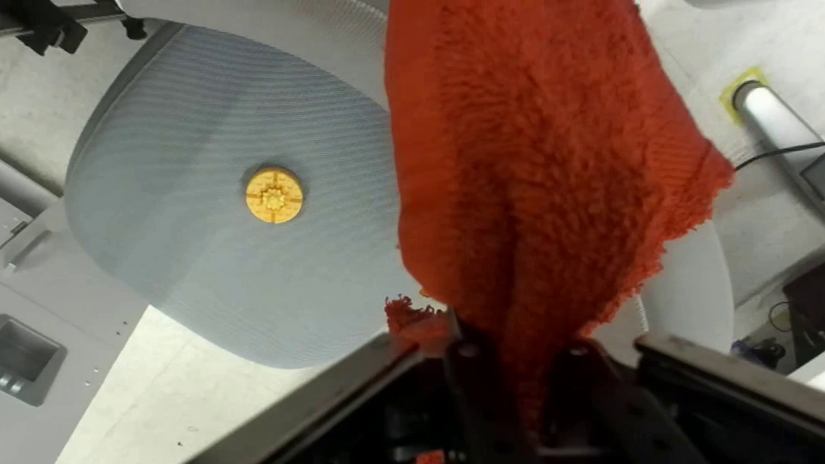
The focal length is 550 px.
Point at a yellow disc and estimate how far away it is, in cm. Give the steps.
Pixel: (274, 190)
Edges: (246, 195), (302, 195)
Size in the image = 302 − 246 = 56 px
Real size ≈ 7.0 cm
Distance from the camera = focal length × real size / size in the image = 550 × 7.0 / 56 = 68.8 cm
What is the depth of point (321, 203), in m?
0.718
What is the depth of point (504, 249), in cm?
14.3
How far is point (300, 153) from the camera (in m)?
0.689
